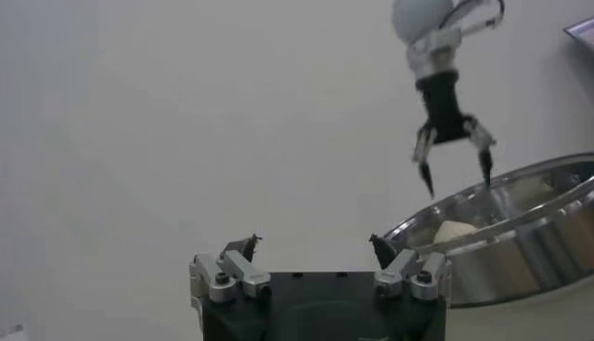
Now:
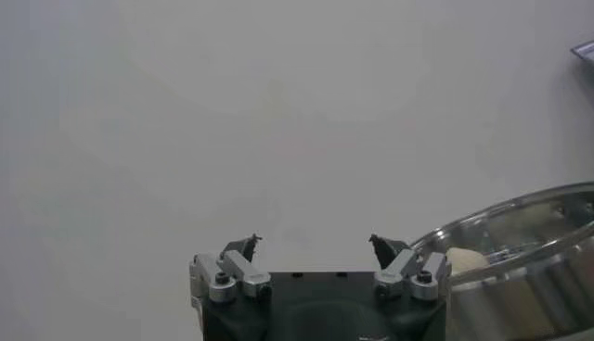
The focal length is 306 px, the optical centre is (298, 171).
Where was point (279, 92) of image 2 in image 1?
[276, 73]
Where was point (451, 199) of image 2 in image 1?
[445, 178]
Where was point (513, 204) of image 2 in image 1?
[506, 177]
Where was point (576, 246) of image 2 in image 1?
[561, 209]
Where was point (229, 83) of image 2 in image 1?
[226, 65]
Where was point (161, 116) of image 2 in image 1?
[158, 99]
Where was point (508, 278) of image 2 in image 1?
[498, 241]
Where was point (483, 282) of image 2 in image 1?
[473, 246]
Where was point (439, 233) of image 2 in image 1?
[434, 208]
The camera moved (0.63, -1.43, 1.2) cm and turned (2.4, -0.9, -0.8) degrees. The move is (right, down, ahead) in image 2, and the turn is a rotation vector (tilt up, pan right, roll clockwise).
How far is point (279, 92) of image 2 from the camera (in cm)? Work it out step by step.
In image 1: (276, 73)
Lens distortion: small
Without the rotation = (276, 73) rotated by (-2.4, 0.9, 0.8) degrees = (282, 87)
Shift in y = 87 - 92 = -5 px, too small to triangulate
Estimated depth: about 77.1 cm
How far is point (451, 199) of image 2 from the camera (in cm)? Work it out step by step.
In image 1: (445, 178)
Lens distortion: small
Without the rotation = (445, 178) rotated by (-2.4, 0.9, 0.8) degrees = (451, 193)
Shift in y = 193 - 199 = -6 px, too small to triangulate
Estimated depth: about 77.7 cm
